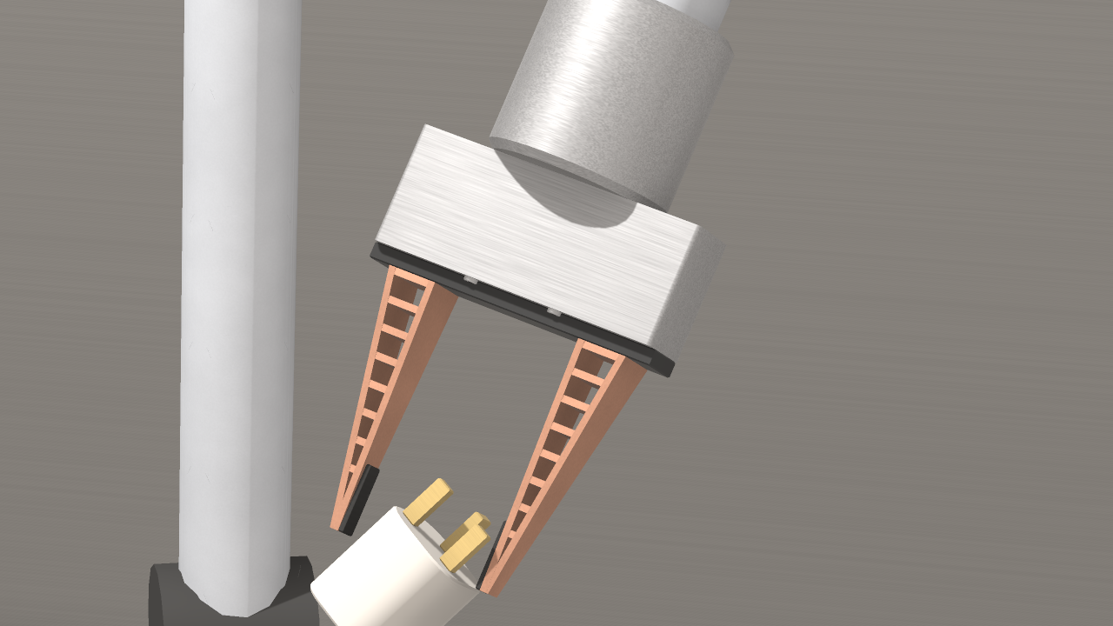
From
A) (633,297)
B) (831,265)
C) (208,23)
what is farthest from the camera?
(831,265)

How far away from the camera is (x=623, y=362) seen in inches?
60.21

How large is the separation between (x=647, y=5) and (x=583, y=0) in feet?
0.07

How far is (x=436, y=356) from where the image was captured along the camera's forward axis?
243.9 cm

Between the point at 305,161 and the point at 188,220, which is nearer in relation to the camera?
the point at 188,220

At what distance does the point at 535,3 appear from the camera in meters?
2.37

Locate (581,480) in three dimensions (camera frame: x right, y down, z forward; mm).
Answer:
(13, 90, 2438)

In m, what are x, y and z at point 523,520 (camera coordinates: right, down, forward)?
(-0.011, 0.070, 1.533)

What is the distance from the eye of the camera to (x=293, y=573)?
6.674ft

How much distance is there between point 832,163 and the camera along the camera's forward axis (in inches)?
92.90

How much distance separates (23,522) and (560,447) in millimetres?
1022

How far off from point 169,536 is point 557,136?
1.01 metres

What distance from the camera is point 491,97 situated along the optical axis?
7.853ft

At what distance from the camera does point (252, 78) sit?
75.22 inches

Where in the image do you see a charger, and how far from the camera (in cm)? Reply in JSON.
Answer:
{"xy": [404, 569], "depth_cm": 153.0}

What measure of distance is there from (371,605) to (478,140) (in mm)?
891

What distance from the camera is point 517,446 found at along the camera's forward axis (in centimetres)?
244.2

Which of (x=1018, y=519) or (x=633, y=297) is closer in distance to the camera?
(x=633, y=297)
